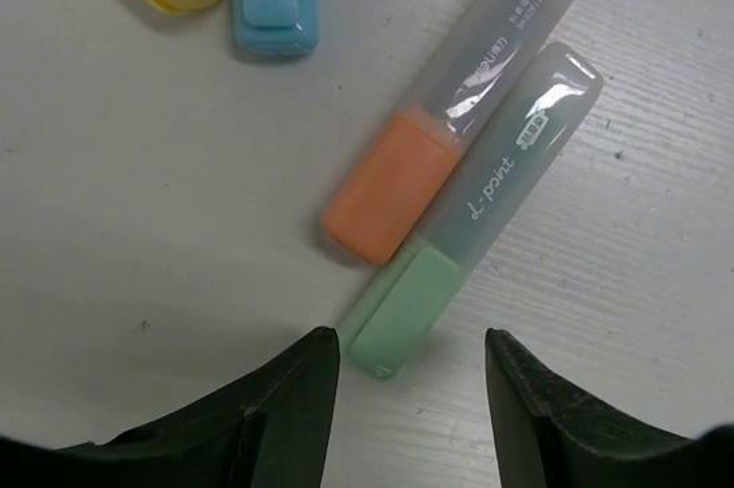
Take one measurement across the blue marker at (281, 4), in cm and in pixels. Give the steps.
Physical size ~ 2.3 cm
Edge pixels: (232, 4), (318, 4)
Size in pixels = 318 - 232 = 86 px
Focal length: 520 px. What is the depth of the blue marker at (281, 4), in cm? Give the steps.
Depth = focal length * physical size / size in pixels = 520 * 2.3 / 86 = 13.9 cm
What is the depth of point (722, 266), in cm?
18.6
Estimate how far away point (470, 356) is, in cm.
17.9
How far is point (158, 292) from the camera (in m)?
0.162
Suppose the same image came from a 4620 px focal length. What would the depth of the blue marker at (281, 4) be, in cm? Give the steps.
Depth = focal length * physical size / size in pixels = 4620 * 2.3 / 86 = 123.6 cm
